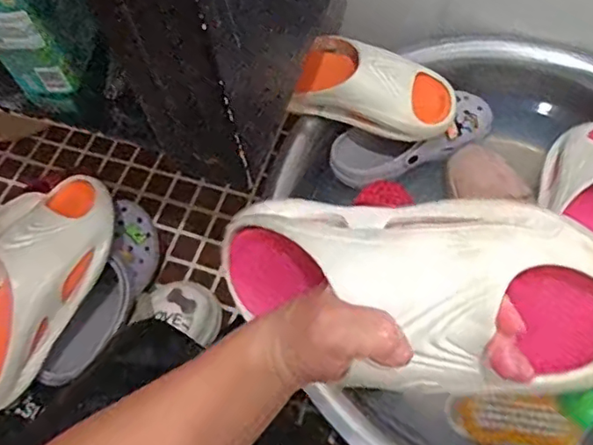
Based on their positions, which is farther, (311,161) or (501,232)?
(311,161)

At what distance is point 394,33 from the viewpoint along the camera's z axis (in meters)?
0.845

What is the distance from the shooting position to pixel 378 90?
714 millimetres

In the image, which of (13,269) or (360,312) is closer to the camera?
(360,312)

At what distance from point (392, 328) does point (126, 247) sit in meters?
0.548

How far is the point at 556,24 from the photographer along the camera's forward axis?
0.787m

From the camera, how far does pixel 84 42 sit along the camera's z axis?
50.6cm

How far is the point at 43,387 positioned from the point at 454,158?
22.98 inches

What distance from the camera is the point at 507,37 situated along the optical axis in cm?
81.3

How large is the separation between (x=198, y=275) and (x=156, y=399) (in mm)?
538

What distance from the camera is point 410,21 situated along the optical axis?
2.677 feet

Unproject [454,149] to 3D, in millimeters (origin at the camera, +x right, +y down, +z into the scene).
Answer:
(222, -104, 809)

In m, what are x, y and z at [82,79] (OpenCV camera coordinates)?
(-0.201, -0.136, 0.537)

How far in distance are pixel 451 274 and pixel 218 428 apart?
0.154 m

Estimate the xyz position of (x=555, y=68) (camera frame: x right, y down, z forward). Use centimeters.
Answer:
(37.0, -22.1, 80.3)

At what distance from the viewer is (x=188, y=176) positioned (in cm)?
92.8

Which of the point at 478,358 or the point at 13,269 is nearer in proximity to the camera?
the point at 478,358

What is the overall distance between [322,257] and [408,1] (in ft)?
1.920

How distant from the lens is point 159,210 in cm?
92.4

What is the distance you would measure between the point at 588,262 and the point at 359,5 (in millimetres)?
660

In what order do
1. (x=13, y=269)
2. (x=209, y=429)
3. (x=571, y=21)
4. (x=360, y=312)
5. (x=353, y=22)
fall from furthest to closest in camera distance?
(x=353, y=22) → (x=571, y=21) → (x=13, y=269) → (x=209, y=429) → (x=360, y=312)

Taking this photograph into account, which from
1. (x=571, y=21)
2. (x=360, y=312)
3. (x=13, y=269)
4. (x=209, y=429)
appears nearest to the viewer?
(x=360, y=312)

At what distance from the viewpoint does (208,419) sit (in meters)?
0.342
